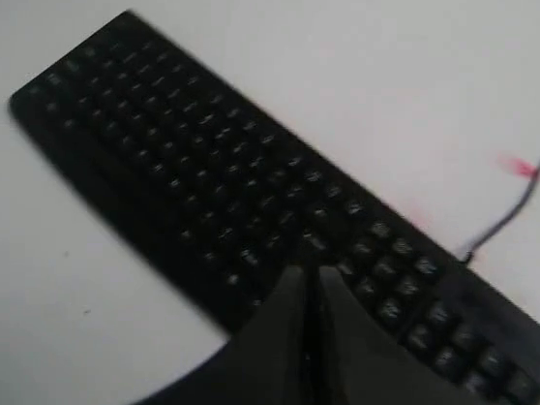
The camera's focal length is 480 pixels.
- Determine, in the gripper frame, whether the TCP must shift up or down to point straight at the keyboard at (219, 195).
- down
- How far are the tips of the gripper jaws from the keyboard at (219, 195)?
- 24.1 cm
